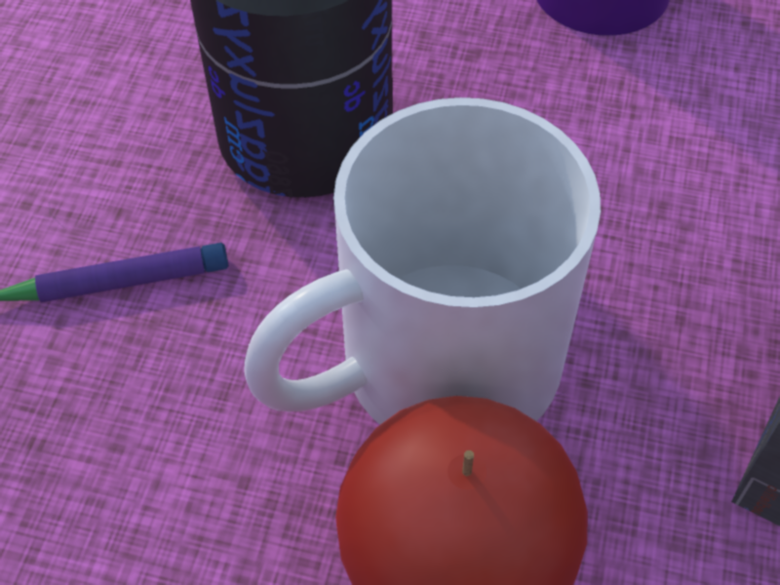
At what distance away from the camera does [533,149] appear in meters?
0.346

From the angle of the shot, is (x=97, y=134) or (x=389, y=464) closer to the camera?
(x=389, y=464)

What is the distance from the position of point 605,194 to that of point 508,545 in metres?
0.181

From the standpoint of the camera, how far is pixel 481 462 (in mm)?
300

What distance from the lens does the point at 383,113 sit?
41.6 cm

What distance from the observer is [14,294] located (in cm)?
40.1

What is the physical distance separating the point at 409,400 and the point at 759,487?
0.360 ft

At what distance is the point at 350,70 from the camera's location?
380mm

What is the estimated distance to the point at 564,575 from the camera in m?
0.304

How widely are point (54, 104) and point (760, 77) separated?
11.31 inches

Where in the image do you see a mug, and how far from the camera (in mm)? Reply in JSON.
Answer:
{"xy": [449, 235], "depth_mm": 396}

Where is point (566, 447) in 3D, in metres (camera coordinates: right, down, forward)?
(0.058, 0.051, 0.375)

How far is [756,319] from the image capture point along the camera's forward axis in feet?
1.319

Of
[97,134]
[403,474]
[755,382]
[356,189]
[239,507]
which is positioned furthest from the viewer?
[97,134]

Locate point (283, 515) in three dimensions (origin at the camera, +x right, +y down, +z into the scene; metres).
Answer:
(-0.034, 0.071, 0.362)

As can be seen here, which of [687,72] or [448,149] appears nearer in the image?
[448,149]

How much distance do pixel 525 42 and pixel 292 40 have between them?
0.492 feet

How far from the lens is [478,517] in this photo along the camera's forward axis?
0.293 meters
